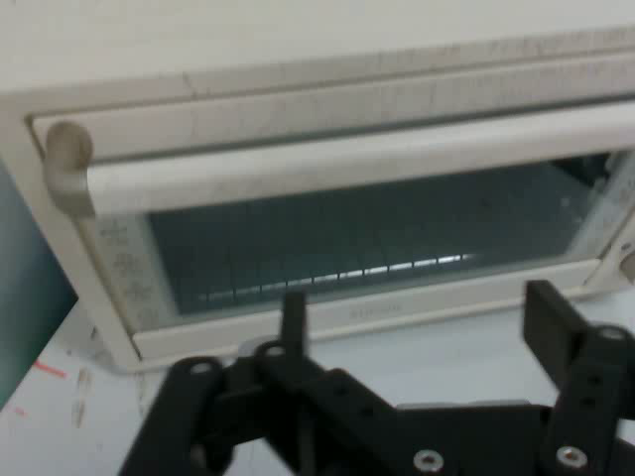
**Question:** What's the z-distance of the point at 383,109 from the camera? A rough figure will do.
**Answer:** It's roughly 31 cm from the lens.

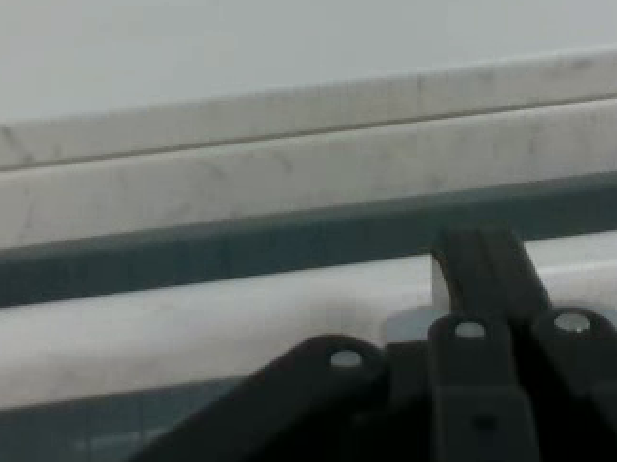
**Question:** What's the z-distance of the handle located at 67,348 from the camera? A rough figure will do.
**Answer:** It's roughly 24 cm from the lens.

